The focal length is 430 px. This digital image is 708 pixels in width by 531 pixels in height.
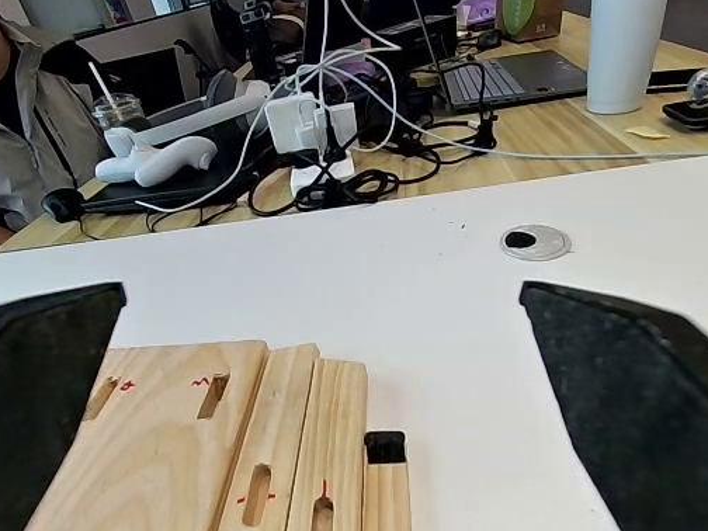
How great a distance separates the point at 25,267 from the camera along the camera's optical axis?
0.531 m

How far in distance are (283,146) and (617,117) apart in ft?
1.569

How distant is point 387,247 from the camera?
0.434 meters

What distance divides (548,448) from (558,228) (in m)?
0.233

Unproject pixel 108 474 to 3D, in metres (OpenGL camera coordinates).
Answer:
(-0.143, -0.122, -0.239)

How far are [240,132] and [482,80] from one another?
0.471m

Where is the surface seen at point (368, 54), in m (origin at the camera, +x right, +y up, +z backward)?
(0.020, 0.306, -0.623)

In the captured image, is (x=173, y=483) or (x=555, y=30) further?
(x=555, y=30)

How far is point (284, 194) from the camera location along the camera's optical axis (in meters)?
0.602

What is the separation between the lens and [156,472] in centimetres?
23.5

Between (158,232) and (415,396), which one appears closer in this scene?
(415,396)

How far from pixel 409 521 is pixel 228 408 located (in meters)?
0.126

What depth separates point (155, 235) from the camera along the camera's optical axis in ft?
1.796

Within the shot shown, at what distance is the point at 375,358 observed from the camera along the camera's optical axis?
1.029ft

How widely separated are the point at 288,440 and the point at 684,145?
0.557 metres

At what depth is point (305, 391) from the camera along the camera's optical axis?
0.269 m

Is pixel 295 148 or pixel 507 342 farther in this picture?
pixel 295 148

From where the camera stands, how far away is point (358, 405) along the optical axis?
0.839 feet

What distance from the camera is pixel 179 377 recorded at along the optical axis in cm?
29.4

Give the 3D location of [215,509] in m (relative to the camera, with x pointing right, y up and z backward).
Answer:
(-0.071, -0.125, -0.214)

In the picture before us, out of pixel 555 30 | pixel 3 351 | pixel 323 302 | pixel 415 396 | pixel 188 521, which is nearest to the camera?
pixel 3 351

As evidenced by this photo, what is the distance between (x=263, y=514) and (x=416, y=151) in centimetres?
54.4

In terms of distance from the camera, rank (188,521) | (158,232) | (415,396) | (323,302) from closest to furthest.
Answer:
1. (188,521)
2. (415,396)
3. (323,302)
4. (158,232)
